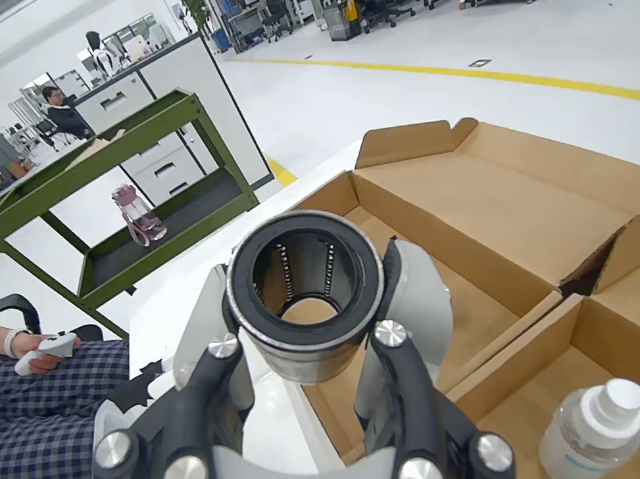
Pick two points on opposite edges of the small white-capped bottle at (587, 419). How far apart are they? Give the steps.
Actual size ≈ 4.2 cm
Endpoints: (570, 393), (618, 466)
Size in pixels = √((618 − 570)² + (466 − 393)²) = 87 px
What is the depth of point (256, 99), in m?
3.694
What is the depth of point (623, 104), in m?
1.321
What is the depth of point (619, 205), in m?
0.338
